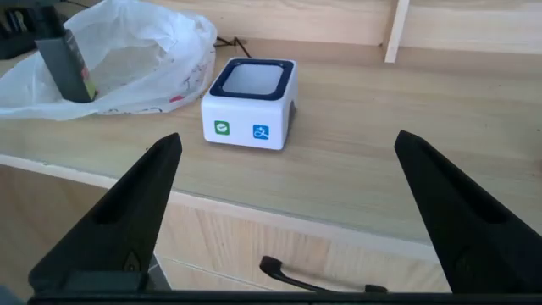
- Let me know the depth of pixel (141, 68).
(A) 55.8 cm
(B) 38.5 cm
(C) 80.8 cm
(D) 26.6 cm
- A
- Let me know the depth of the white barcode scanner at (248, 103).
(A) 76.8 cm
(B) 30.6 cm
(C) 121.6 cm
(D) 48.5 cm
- B
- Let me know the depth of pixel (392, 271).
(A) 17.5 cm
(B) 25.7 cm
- B
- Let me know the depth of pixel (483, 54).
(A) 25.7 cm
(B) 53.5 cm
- B
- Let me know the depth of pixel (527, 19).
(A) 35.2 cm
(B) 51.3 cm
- B
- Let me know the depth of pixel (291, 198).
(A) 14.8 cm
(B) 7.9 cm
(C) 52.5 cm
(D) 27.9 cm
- D
